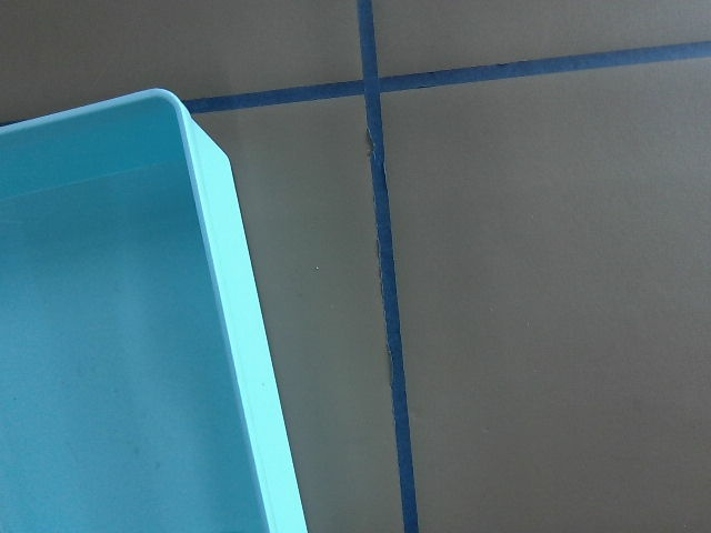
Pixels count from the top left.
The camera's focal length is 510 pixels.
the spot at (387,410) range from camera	14.2 in.
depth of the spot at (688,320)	13.7 in.
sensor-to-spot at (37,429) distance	14.6 in.
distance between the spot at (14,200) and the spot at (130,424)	7.1 in.
